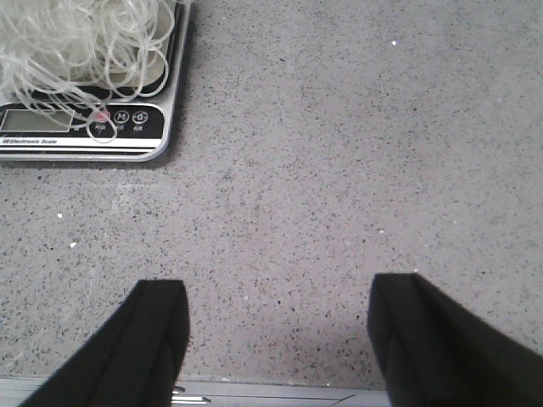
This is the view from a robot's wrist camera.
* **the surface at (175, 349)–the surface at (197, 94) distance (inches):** 11.9
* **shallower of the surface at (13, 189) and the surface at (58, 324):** surface at (58, 324)
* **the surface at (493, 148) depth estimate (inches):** 13.3
